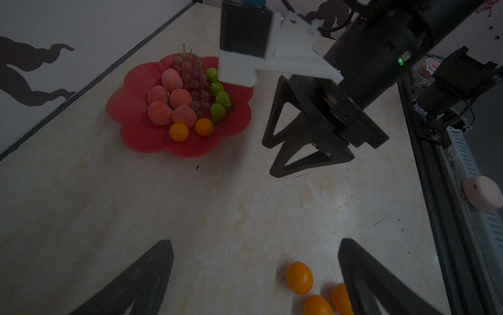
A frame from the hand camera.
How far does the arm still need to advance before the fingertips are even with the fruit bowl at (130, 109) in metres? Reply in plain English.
The fingertips would come level with the fruit bowl at (130, 109) after a forward move of 0.257 metres.
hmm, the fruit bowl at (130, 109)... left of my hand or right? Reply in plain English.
Relative to my fingers, the fruit bowl at (130, 109) is on my left.
